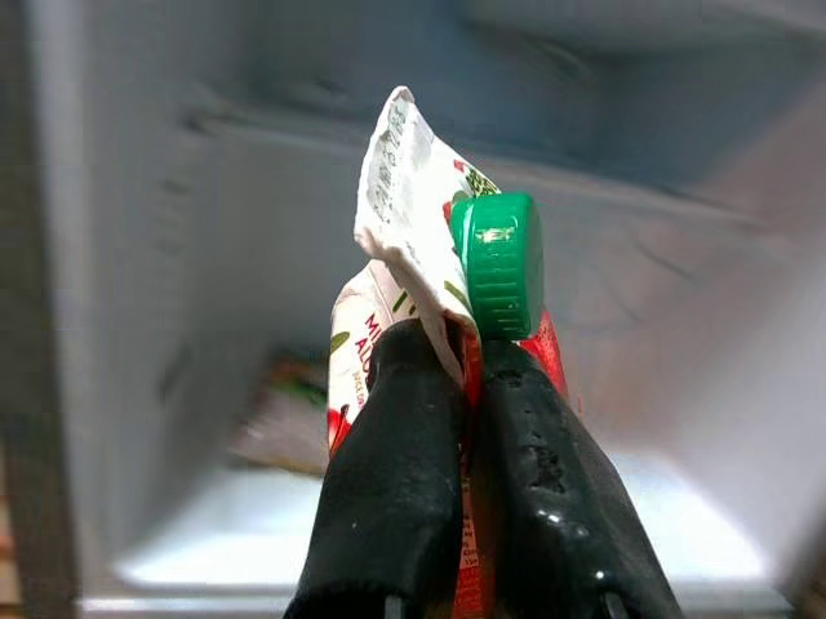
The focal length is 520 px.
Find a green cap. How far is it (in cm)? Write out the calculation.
Pixel: (494, 228)
Endpoints: (492, 195), (506, 338)
Apparent size = √((506 − 492)² + (338 − 195)²) = 144 px
True size ≈ 2.5 cm
Distance from the camera = focal length × true size / apparent size = 520 × 2.5 / 144 = 9.0 cm
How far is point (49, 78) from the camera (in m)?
0.148
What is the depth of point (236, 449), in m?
0.277
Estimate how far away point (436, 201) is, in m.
0.092
